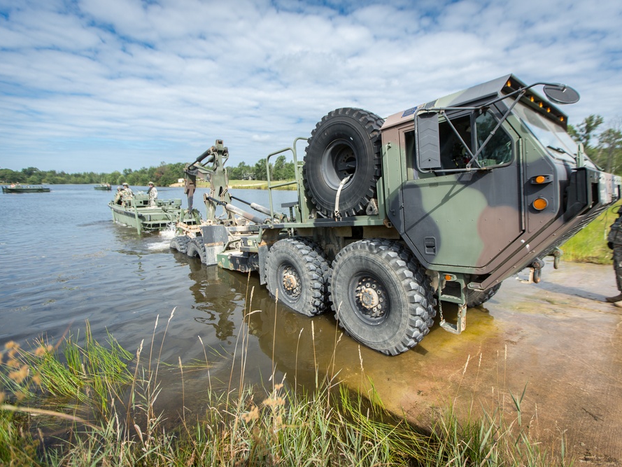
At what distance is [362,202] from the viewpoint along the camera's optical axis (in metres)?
4.19

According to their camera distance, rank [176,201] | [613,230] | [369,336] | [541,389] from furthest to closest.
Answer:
[176,201] > [613,230] > [369,336] > [541,389]

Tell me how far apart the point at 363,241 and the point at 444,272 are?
1035 millimetres

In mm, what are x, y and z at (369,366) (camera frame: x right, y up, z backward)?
(679, -1549, -3722)

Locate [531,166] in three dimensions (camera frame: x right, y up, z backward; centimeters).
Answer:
(199, 61, -284)

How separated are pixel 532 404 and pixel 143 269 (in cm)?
934

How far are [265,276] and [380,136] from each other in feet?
11.2

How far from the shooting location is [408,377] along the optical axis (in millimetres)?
3431

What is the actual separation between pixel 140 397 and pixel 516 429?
3.50 m

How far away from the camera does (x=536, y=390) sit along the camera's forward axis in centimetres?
304

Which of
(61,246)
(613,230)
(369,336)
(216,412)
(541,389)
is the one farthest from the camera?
(61,246)

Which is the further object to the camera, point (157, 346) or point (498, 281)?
point (157, 346)

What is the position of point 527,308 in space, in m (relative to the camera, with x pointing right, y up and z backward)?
(3.49, -1.21, -5.07)

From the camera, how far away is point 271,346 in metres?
4.49

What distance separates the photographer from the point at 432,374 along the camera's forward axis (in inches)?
135

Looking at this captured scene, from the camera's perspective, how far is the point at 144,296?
268 inches

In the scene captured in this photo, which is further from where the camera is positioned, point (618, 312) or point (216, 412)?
point (618, 312)

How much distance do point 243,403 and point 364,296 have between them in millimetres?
1918

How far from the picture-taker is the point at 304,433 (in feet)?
7.21

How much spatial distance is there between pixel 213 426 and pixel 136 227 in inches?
699

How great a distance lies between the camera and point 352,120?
423 centimetres

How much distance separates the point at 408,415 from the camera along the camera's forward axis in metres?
2.84

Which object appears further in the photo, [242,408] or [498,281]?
[498,281]
